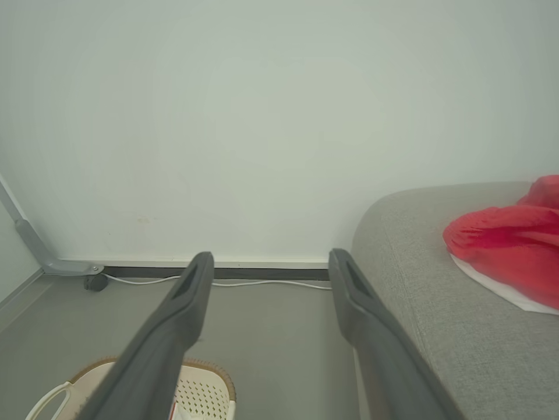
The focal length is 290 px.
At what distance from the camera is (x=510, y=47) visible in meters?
0.528

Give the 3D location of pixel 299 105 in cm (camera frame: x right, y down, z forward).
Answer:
(3.9, -21.7, 61.8)

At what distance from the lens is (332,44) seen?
0.559 meters

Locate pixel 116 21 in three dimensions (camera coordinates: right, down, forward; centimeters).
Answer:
(-32.4, -37.4, 57.2)

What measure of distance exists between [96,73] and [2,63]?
9.31 inches

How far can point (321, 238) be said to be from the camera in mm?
783

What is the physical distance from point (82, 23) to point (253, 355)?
0.792 m

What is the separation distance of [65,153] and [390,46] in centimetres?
79.8

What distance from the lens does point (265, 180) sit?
28.03 inches

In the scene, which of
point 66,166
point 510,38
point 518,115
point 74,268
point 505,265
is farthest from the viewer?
point 74,268

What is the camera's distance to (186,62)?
599 mm

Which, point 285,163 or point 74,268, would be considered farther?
point 74,268

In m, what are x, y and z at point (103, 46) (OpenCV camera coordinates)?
(-0.368, -0.340, 0.596)

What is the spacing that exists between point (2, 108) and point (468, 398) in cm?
103.7

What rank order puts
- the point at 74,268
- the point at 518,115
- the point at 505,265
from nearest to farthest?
the point at 505,265, the point at 518,115, the point at 74,268

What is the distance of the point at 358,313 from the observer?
0.261 ft

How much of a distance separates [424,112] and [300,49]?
27.5cm

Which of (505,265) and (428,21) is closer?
(505,265)

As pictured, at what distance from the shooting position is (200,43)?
580mm

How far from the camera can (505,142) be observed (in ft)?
2.002

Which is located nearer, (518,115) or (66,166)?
(518,115)

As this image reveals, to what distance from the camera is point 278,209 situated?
29.54 inches

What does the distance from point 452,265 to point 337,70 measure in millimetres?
429
